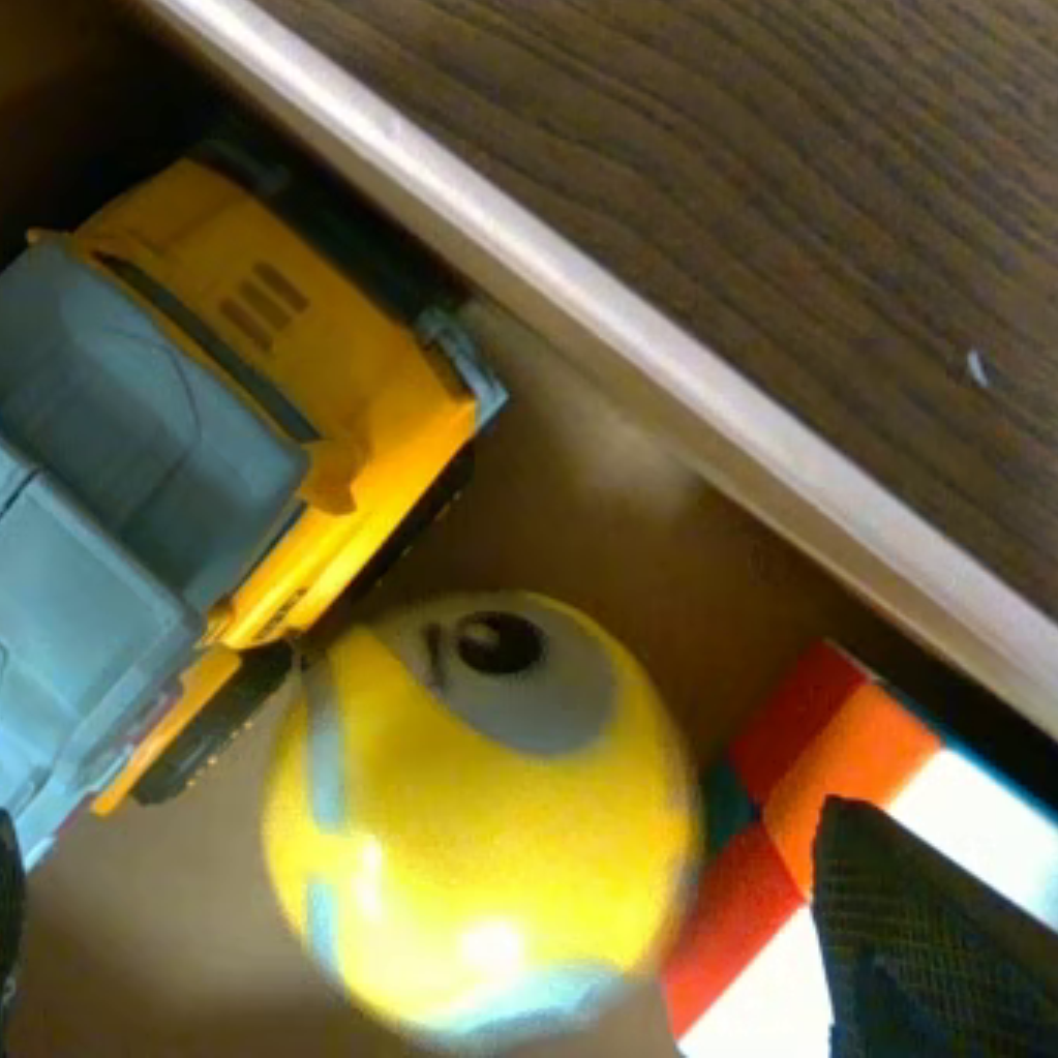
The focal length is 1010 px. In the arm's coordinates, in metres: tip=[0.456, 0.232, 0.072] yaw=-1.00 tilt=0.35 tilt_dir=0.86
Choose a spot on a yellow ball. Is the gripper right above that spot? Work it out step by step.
Yellow ball: pixel (479, 805)
Spot straight below the gripper: (411, 777)
Error right in the image ~ 0.008 m
Error up in the image ~ -0.003 m
Image right, in the arm's axes = (cos(yaw), sin(yaw)) = (cos(-1.00), sin(-1.00)) = (0.540, -0.841)
Image up, in the arm's axes = (-sin(yaw), cos(yaw)) = (0.841, 0.540)
Move = error right * image right + error up * image up = 0.008 * (0.540, -0.841) + (-0.003) * (0.841, 0.540) = (0.002, -0.008) m
New position = tip + move = (0.456, 0.232) + (0.002, -0.008) = (0.458, 0.224) m
Length of the move = sqrt(0.002**2 + (-0.008)**2) = 0.008 m
Lined up (within 0.02 m)? 0.008 < 0.02, so yes
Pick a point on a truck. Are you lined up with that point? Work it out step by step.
Truck: pixel (85, 501)
Spot straight below the gripper: (411, 777)
Error right in the image ~ -0.032 m
Error up in the image ~ 0.033 m
Image right, in the arm's axes = (cos(yaw), sin(yaw)) = (cos(-1.00), sin(-1.00)) = (0.540, -0.841)
Image up, in the arm's axes = (-sin(yaw), cos(yaw)) = (0.841, 0.540)
Move = error right * image right + error up * image up = -0.032 * (0.540, -0.841) + 0.033 * (0.841, 0.540) = (0.010, 0.045) m
New position = tip + move = (0.456, 0.232) + (0.010, 0.045) = (0.466, 0.277) m
Length of the move = sqrt(0.010**2 + 0.045**2) = 0.046 m
Lined up (within 0.02 m)? 0.046 >= 0.02, so no
